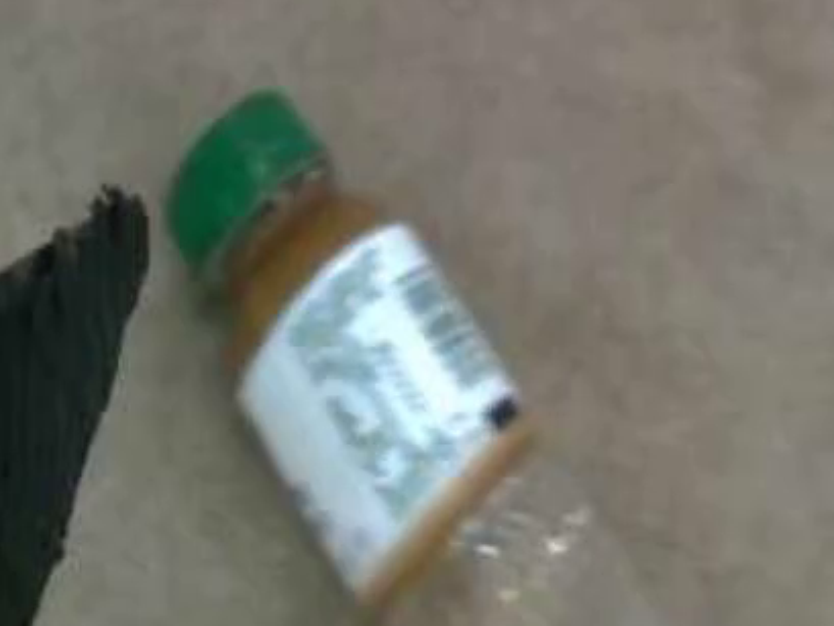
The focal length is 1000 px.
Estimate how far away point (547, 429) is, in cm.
27.4
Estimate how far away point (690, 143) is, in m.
0.327
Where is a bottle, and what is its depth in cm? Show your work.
Position in the image: (392, 419)
Edge pixels: (341, 575), (538, 456)
Size in the image = √((538 − 341)² + (575 − 456)²) = 230 px
True size ≈ 5.0 cm
Depth = focal length × true size / size in the image = 1000 × 5.0 / 230 = 21.7 cm
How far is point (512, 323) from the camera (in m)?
0.286
